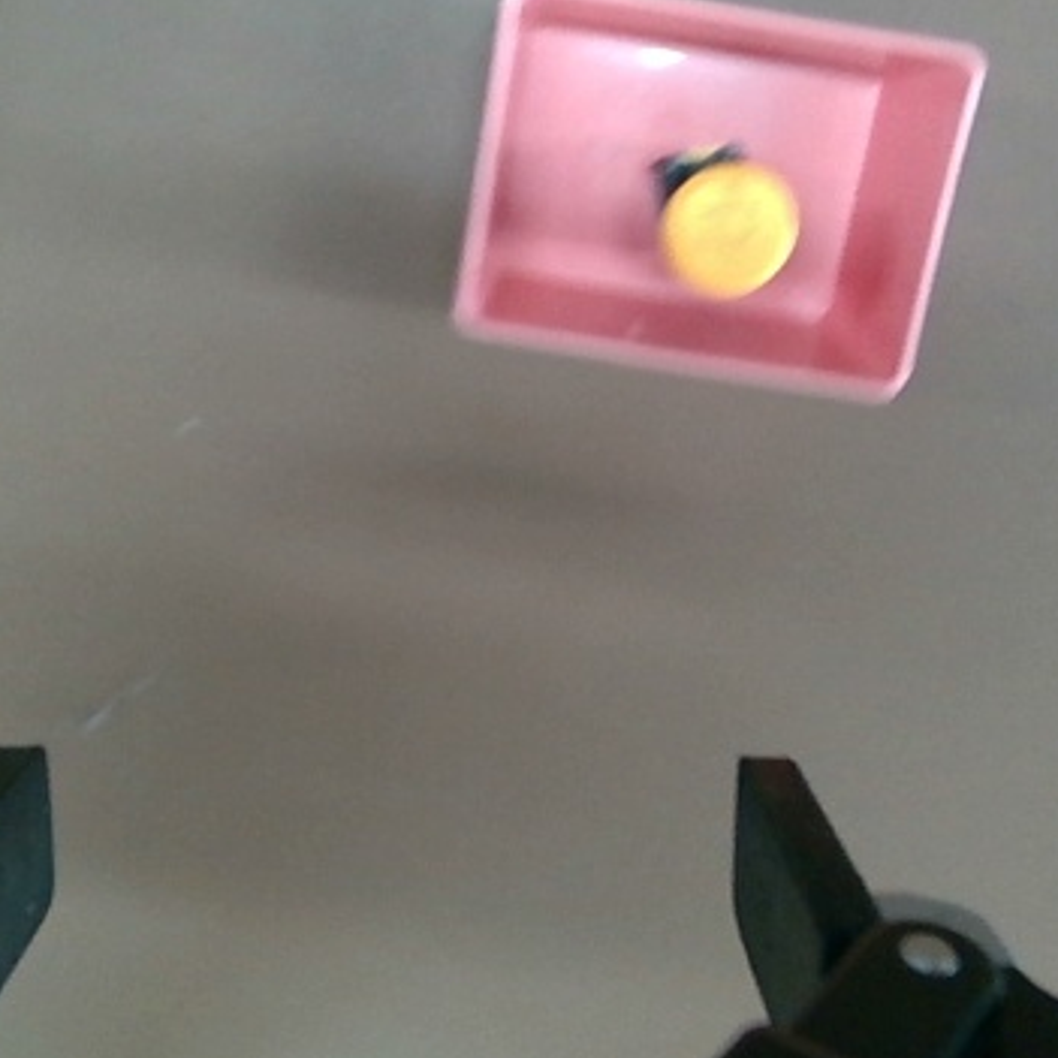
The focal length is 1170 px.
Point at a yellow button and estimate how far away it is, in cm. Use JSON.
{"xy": [730, 221], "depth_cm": 34.3}
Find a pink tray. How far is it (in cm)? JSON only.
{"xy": [610, 82], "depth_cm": 41.2}
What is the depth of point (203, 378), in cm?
44.3
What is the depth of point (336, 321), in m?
0.437
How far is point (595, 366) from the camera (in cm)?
44.0
